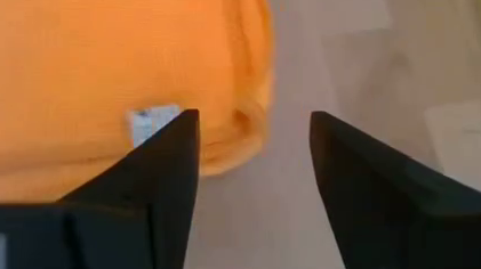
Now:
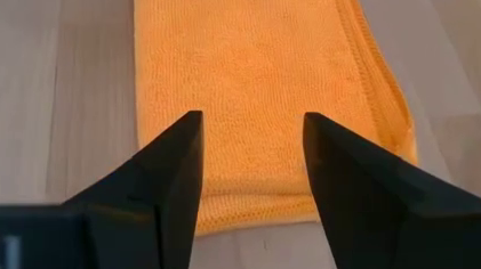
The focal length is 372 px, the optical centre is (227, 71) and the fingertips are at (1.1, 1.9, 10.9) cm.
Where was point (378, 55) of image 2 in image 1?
out of view
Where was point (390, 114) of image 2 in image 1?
[252, 41]
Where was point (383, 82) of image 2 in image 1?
out of view
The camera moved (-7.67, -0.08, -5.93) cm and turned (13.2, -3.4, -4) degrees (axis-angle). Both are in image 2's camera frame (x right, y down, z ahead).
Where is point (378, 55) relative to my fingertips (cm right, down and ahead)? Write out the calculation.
Match in image 1: out of view, so can't triangulate
Depth by eye ≈ 24.5 cm
Right of the camera = (x - centre x) · depth / focal length = (378 - 227) · 24.5 / 372 = 9.9 cm
Down from the camera = (y - centre y) · depth / focal length = (55 - 71) · 24.5 / 372 = -1.1 cm
From the fingertips = (right, down, depth) - fingertips = (9.9, -1.1, 24.5) - (1.1, 1.9, 10.9) = (8.8, -3.0, 13.6) cm
If I closed now, would that point be between the fingertips? no
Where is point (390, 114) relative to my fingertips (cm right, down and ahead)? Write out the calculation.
Match in image 1: (252, 41)
Lens distortion: small
With the camera's turn undone = (252, 41) rotated by (-13.2, 3.4, 4) degrees = (274, 130)
Shift in x = 274 - 390 = -116 px
Pixels from centre = 274 - 227 = 47 px
Depth = (focal length · move right - pixels from centre · move ahead) / shift = (372 · (-7.67) - 47 · (-5.93)) / (-116) = (-2853.24 - (-278.71)) / (-116) = -2574.53 / (-116) = 22.2 cm
Right of the camera = (x - centre x) · depth / focal length = (390 - 227) · 22.2 / 372 = 9.7 cm
Down from the camera = (y - centre y) · depth / focal length = (114 - 71) · 22.2 / 372 = 2.6 cm
From the fingertips = (right, down, depth) - fingertips = (9.7, 2.6, 22.2) - (1.1, 1.9, 10.9) = (8.6, 0.7, 11.3) cm
If I closed now, would that point be between the fingertips? no
